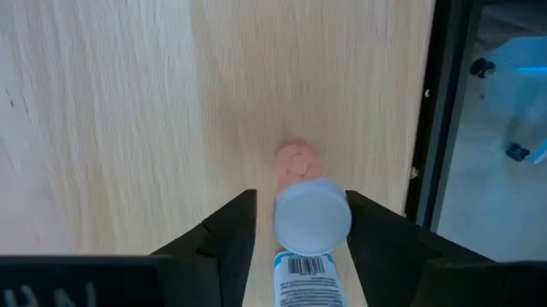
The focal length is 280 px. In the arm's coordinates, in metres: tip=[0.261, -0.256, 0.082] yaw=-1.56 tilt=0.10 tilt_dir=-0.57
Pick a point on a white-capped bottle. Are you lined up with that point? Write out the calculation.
White-capped bottle: at (311, 219)
Where the gripper would land: (301, 203)
Offset right in the picture ≈ 0.001 m
Offset up in the picture ≈ 0.002 m
Picture right, in the arm's axes = (cos(yaw), sin(yaw)) = (cos(-1.56), sin(-1.56)) = (0.011, -1.000)
Picture up, in the arm's axes = (-sin(yaw), cos(yaw)) = (1.000, 0.011)
Move = offset right × picture right + offset up × picture up = 0.001 × (0.011, -1.000) + 0.002 × (1.000, 0.011) = (0.002, -0.001) m
New position = tip + move = (0.261, -0.256) + (0.002, -0.001) = (0.263, -0.257) m
Length of the move = √(0.002² + (-0.001)²) = 0.002 m
Lined up (within 0.02 m)? 0.002 < 0.02, so yes
